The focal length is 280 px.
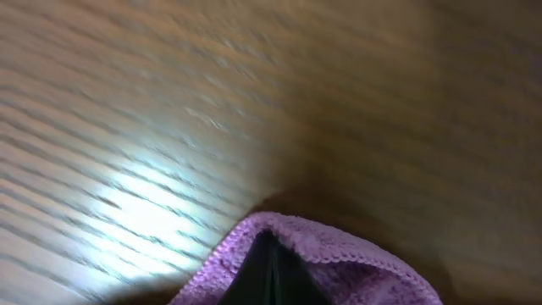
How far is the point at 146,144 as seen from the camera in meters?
0.10

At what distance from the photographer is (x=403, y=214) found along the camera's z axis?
9.6 centimetres

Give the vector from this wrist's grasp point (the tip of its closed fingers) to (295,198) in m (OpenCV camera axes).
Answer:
(0.010, -0.018, 0.002)

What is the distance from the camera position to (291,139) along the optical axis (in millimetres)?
93

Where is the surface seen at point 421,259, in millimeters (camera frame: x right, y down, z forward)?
(55, 39, 99)

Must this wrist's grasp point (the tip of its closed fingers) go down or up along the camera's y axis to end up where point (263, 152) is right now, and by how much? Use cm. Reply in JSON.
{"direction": "up", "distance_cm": 3.4}

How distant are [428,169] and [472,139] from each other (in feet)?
0.06

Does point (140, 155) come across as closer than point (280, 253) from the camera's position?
No

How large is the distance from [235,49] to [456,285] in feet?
0.38

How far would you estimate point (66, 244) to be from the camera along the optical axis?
10.4cm

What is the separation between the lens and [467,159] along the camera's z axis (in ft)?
0.30

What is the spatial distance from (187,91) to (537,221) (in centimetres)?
12.8

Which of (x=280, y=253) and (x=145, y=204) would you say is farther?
(x=145, y=204)

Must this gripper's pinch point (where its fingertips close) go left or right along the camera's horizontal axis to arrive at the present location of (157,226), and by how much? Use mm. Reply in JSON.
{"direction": "left", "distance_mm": 41}

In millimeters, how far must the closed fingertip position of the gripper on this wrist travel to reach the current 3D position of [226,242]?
15

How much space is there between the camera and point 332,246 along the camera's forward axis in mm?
90

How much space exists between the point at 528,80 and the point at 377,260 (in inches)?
2.94

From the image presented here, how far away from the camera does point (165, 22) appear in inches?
3.45

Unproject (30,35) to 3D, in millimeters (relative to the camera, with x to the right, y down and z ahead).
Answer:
(-79, -38, 90)

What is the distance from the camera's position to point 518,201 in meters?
0.09

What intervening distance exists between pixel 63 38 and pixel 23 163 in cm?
4.8

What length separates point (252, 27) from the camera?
0.09 meters

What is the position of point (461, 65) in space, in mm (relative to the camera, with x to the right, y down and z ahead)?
(61, -27, 86)
